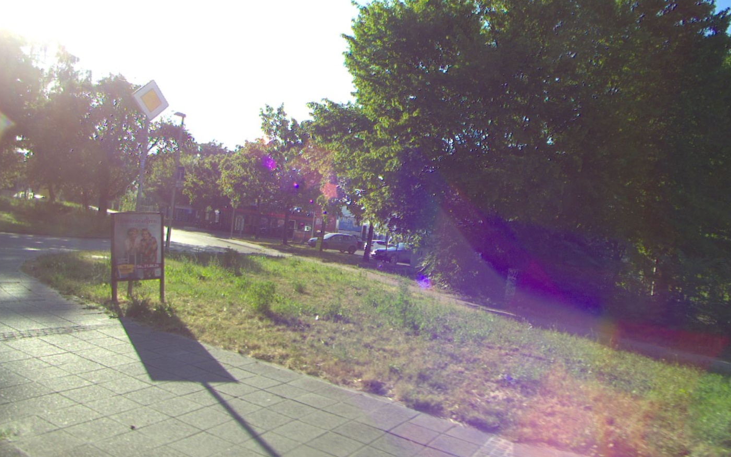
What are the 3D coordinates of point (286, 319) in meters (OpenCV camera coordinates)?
(-1.14, 1.26, 7.31)

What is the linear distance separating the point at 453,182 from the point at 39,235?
18.8m

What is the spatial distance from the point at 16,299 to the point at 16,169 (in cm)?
3515

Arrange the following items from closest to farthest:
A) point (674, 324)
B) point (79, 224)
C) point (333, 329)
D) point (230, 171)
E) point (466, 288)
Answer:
point (333, 329) < point (674, 324) < point (466, 288) < point (79, 224) < point (230, 171)

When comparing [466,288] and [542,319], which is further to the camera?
[466,288]

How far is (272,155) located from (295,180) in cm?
679

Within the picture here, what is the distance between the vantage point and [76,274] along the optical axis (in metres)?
8.68

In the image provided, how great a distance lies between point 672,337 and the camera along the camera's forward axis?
1131 cm

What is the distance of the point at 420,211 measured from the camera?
561 inches

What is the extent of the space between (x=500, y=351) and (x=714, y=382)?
8.79 feet

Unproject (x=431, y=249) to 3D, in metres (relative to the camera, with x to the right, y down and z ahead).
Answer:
(2.59, 0.79, 20.31)

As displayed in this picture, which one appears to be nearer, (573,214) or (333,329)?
(333,329)

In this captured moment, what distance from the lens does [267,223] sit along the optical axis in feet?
194

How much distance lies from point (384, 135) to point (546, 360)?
8893mm

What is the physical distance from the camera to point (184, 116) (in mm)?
16855

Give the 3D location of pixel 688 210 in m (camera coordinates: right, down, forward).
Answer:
(11.78, -0.62, 19.13)

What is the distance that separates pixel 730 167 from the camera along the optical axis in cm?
1776

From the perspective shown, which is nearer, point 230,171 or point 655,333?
point 655,333

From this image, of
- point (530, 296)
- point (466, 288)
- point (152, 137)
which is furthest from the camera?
point (152, 137)

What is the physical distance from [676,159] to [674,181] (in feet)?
3.18

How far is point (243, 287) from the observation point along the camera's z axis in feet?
32.2

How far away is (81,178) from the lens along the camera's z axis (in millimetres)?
29602

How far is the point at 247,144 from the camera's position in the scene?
38078 millimetres
